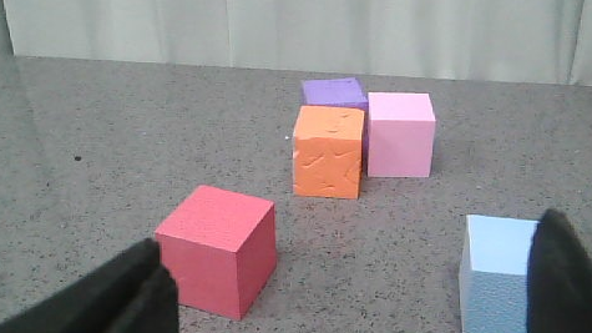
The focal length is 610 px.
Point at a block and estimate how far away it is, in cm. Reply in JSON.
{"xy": [217, 238], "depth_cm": 40.0}
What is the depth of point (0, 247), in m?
0.481
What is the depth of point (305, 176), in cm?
54.2
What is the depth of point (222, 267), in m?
0.400
